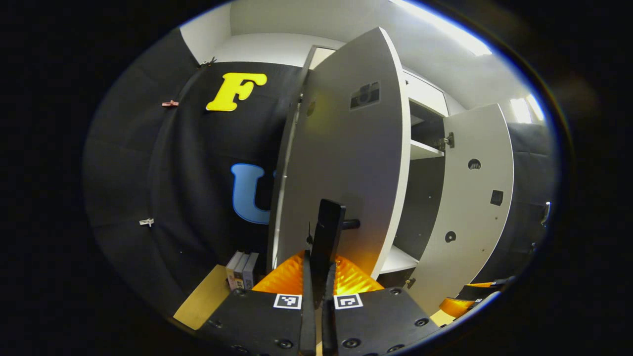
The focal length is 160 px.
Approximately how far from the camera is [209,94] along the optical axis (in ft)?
1.69

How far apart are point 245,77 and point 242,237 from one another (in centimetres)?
80.9

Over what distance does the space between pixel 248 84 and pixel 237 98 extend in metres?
0.09

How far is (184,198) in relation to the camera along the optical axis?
51.8 centimetres

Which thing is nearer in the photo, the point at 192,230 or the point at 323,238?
the point at 323,238

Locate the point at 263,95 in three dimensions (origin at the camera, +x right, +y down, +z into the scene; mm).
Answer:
(-224, -413, 566)

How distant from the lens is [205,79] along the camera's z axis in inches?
19.73

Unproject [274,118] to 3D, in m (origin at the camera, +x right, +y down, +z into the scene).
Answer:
(-0.165, -0.281, 0.575)

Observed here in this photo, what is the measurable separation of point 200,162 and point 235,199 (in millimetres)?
243

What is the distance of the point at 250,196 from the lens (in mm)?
566

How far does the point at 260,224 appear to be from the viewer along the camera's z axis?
0.57 meters

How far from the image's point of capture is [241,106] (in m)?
0.56

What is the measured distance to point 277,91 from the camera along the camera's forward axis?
1.879 ft

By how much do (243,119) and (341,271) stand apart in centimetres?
66.3

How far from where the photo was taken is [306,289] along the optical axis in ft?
0.23

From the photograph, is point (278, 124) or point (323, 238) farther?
point (278, 124)

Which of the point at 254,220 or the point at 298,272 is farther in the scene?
the point at 254,220

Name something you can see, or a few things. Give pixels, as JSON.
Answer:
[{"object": "wooden floor", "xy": [203, 302]}]
